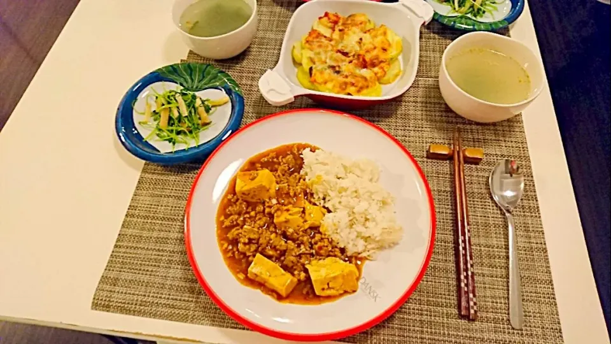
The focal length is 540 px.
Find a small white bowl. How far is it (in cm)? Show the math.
Location: (481, 106)
Endpoints: (444, 98), (537, 57)
Size in the image = sqrt((537 - 444)**2 + (98 - 57)**2) = 102 px
Actual size ~ 11.9 cm
Depth = focal length * actual size / size in the image = 540 * 11.9 / 102 = 63.0 cm
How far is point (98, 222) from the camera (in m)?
0.593
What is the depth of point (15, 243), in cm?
58.4
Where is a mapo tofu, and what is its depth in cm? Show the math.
Location: (281, 232)
Endpoints: (244, 164), (321, 302)
Size in the image = sqrt((321 - 244)**2 + (302 - 164)**2) = 158 px
Actual size ~ 16.2 cm
Depth = focal length * actual size / size in the image = 540 * 16.2 / 158 = 55.4 cm
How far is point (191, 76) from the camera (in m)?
0.669
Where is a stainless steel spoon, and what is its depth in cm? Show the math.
Location: (508, 202)
Endpoints: (505, 158), (518, 328)
Size in the image = sqrt((518 - 505)**2 + (328 - 158)**2) = 170 px
Actual size ~ 18.5 cm
Depth = focal length * actual size / size in the image = 540 * 18.5 / 170 = 58.8 cm
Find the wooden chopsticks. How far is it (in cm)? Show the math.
Location: (462, 238)
Endpoints: (456, 131), (468, 318)
Size in the image = sqrt((468 - 456)**2 + (318 - 131)**2) = 187 px
Actual size ~ 19.0 cm
Depth = focal length * actual size / size in the image = 540 * 19.0 / 187 = 54.9 cm
